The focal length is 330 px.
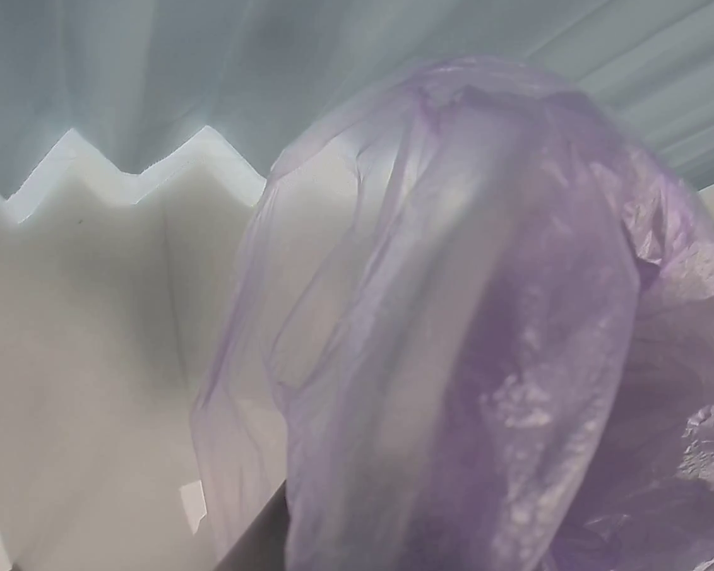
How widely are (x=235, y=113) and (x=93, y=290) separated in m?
0.349

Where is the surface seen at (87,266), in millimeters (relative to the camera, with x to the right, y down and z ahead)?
(-364, -27, 364)

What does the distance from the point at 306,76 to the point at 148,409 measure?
520mm

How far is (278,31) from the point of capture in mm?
366

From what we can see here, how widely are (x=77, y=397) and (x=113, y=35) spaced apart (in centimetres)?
43.3

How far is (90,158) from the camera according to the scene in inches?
15.47

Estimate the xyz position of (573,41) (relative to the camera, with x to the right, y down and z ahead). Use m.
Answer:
(0.357, -0.399, 0.403)

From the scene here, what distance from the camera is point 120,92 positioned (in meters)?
0.294

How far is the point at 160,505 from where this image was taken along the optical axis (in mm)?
365

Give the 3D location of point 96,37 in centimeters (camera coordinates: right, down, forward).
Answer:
(-27.2, -26.6, 23.4)

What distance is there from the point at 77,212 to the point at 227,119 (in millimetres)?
275

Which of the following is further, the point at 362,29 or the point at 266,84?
the point at 266,84

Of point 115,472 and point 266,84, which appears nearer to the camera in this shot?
point 115,472

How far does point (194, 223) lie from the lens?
47.5 cm

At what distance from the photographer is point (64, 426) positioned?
1.046 ft

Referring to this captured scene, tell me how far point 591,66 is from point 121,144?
2.485 feet

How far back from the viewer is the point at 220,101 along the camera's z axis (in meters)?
0.430

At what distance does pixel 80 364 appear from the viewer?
1.105ft

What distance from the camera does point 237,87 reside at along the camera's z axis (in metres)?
0.425

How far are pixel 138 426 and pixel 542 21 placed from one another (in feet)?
2.655

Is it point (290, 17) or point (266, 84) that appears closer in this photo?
point (290, 17)
